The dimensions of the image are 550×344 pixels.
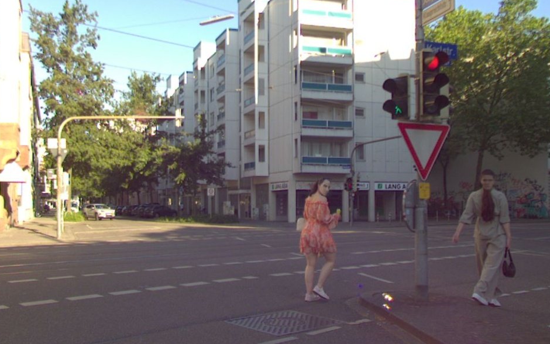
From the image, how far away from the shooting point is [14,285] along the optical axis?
374 inches

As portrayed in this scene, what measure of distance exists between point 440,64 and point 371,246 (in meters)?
37.4

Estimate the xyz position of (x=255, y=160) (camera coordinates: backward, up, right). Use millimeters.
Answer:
(-48987, 990, -1748)

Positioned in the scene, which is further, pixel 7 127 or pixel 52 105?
pixel 52 105

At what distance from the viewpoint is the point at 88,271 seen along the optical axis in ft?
40.1

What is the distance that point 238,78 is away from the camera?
5759 cm

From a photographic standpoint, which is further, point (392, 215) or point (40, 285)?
point (392, 215)

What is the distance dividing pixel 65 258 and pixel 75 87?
4006cm

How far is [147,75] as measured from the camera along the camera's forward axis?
240ft

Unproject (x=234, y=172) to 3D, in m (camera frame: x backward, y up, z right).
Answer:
(-57.09, -0.10, -4.01)

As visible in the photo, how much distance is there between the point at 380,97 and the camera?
48.6m

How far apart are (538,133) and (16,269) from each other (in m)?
48.3

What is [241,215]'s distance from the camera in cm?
5582

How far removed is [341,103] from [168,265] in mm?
34433

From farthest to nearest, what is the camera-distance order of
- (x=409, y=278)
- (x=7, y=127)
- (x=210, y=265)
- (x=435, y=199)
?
(x=435, y=199) > (x=7, y=127) > (x=210, y=265) > (x=409, y=278)

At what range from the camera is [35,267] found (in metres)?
13.2

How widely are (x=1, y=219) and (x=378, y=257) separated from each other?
21.1 m

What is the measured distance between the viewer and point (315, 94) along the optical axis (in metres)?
44.9

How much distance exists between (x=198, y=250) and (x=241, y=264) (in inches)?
212

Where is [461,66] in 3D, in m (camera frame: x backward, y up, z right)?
(-52.60, 8.85, 15.92)

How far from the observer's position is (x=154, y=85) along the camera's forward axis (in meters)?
72.6

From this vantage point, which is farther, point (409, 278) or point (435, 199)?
point (435, 199)

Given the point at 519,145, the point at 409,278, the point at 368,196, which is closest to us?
the point at 409,278
